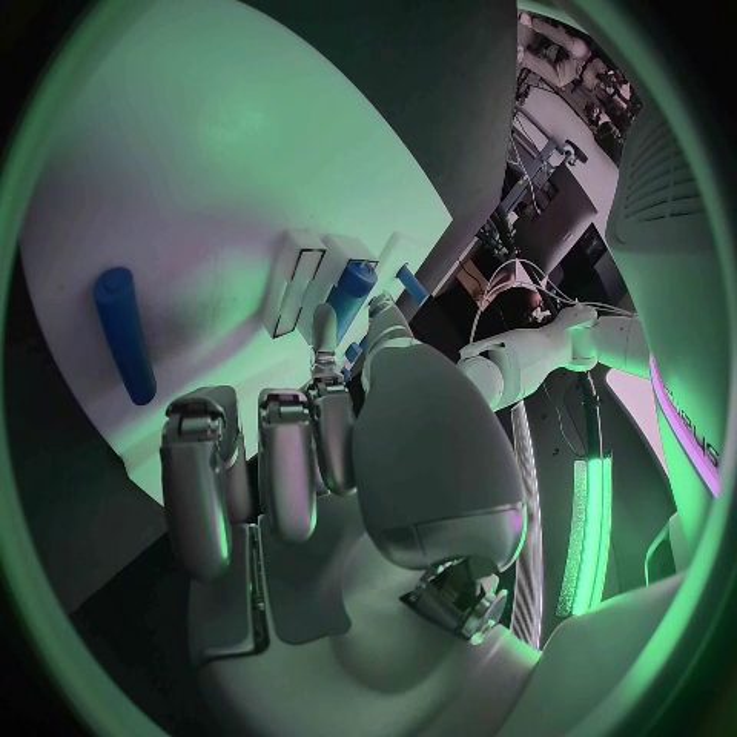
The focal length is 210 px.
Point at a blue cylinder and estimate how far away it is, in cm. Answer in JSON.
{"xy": [356, 280], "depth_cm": 12.4}
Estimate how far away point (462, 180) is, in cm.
20.5
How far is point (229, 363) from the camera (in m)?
0.123
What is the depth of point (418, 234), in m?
0.215
